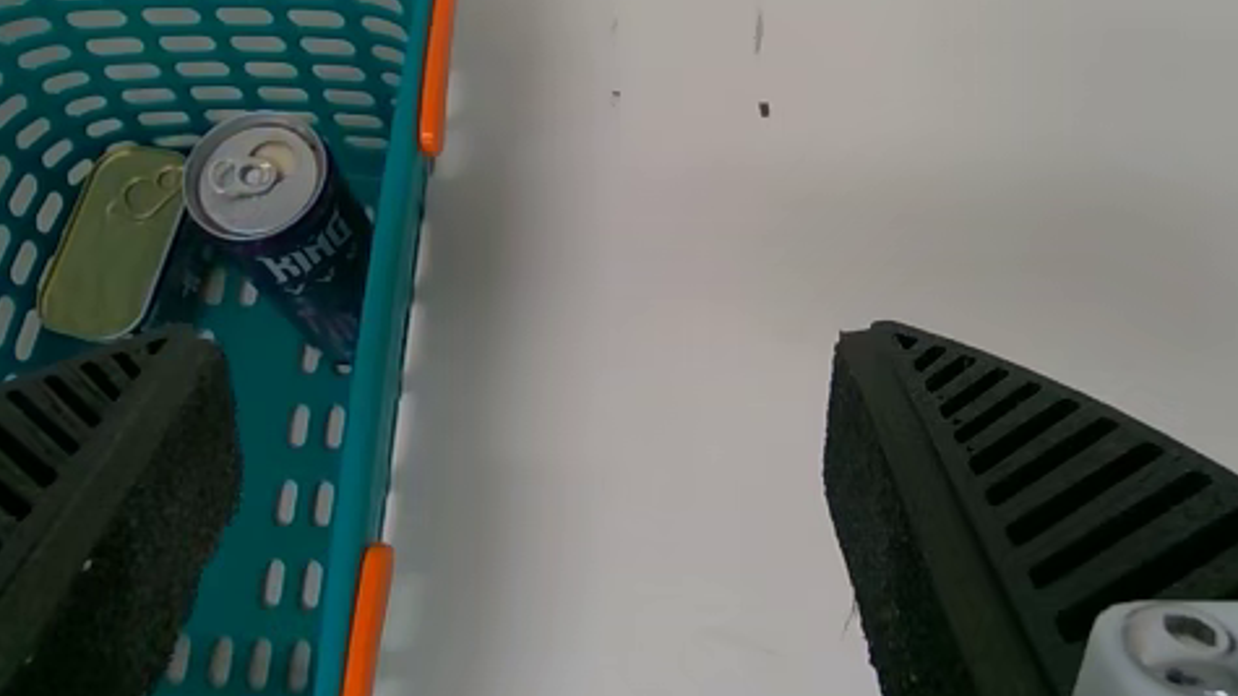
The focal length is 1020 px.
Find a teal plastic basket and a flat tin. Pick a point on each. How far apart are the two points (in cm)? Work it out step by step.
Teal plastic basket: pixel (374, 407), depth ≈ 29.0 cm
Flat tin: pixel (110, 248), depth ≈ 48.9 cm
Difference in the image plane ≈ 17.8 cm
Depth difference = 48.9 − 29.0 = 19.9 cm
Total distance = √(difference in the image plane² + depth difference²) = √(17.8² + 19.9²) = 26.7 cm
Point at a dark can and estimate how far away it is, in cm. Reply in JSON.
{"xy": [298, 238], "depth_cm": 37.7}
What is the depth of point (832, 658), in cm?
31.9
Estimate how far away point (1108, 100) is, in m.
0.390
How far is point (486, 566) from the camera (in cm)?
33.5
